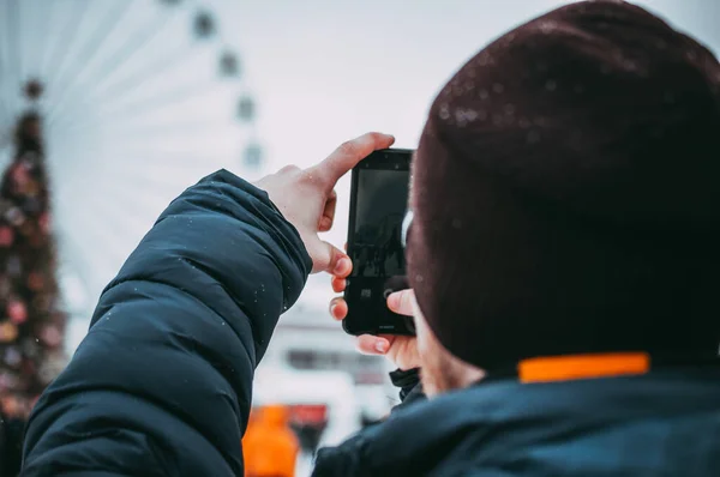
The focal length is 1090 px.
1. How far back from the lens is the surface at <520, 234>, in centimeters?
58.4
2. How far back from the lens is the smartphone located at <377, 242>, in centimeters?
94.0
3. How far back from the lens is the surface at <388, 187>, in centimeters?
93.7
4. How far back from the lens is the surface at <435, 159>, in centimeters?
62.3
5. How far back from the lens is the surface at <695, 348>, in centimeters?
59.1
